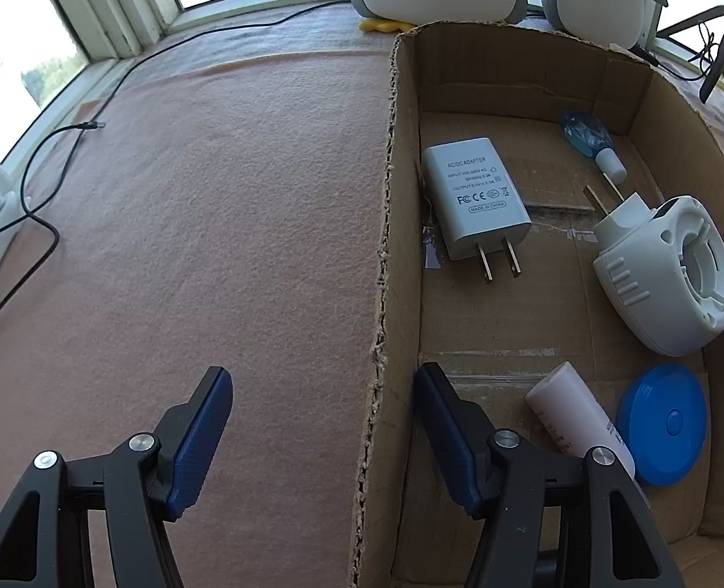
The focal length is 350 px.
Prompt: Please tell me the depth of pixel [576, 239] as seen from the camera.
Response: Looks like 148 millimetres.

Prompt: farther from camera: pixel [169, 72] or pixel [326, 265]?
Response: Pixel [169, 72], it's more distant.

Prompt: Judging from the image, how far is pixel [475, 107] from pixel [576, 239]?
Response: I get 103 millimetres.

Prompt: Which is nearer to the camera, would you say: pixel [403, 236] or pixel [162, 68]?
Response: Pixel [403, 236], by the look of it.

Prompt: Roughly how far is pixel [169, 72] from pixel [326, 265] in the actual scene?
Response: Close to 327 millimetres.

Prompt: Depth reading at pixel [126, 53]?
Response: Maybe 338 millimetres.

Prompt: Distance from pixel [126, 53] to pixel [162, 68]?
Response: ~146 millimetres

Prompt: Estimate the camera's range to pixel [475, 107].
Response: That's 190 millimetres.

